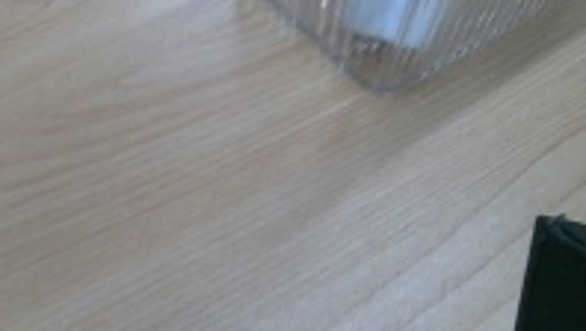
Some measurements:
Looking at this photo, what's the depth of the point at (232, 196)?
a. 6.2 centimeters
b. 3.5 centimeters
c. 10.7 centimeters
d. 18.5 centimeters
d.
What's the 3D distance the point at (232, 196) to the point at (359, 22)?
a. 6.6 centimeters
b. 4.2 centimeters
a.
Guess how far the point at (504, 125) is from the lens.
a. 36.0 centimeters
b. 21.2 centimeters
b.
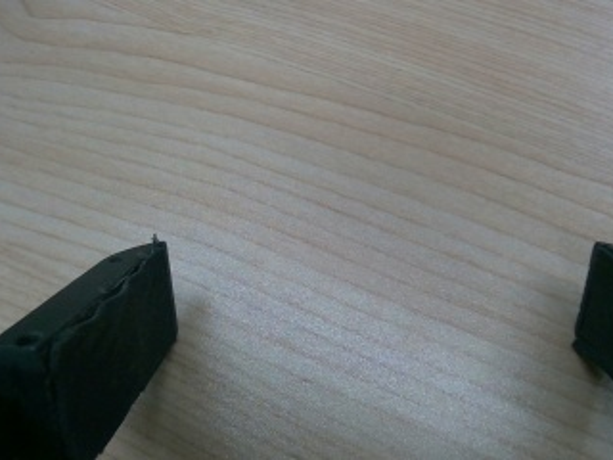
Looking at this photo, what's the depth of the point at (31, 296)?
a. 10.9 centimeters
b. 20.8 centimeters
c. 39.4 centimeters
d. 74.9 centimeters
a.
What's the 3D distance the point at (385, 439) to the point at (31, 296)?
a. 5.4 centimeters
b. 9.3 centimeters
b.
Guess how far the point at (476, 69) is from the lens.
a. 23.4 centimeters
b. 13.1 centimeters
c. 7.3 centimeters
b.
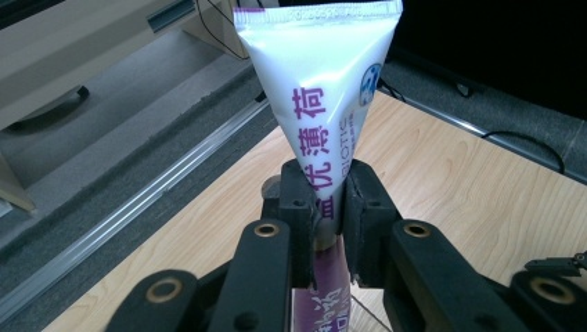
Looking at this photo, what's the depth of the point at (237, 158)?
a. 124.4 centimeters
b. 458.6 centimeters
c. 238.8 centimeters
d. 880.8 centimeters
a.
What's the 3D distance the point at (308, 309) to the point at (216, 144)?
a. 336.4 centimeters
b. 72.5 centimeters
c. 201.6 centimeters
d. 120.9 centimeters
d.
Guess how far the point at (216, 144) is from the lens.
a. 231.4 centimeters
b. 126.6 centimeters
c. 69.2 centimeters
d. 423.0 centimeters
b.
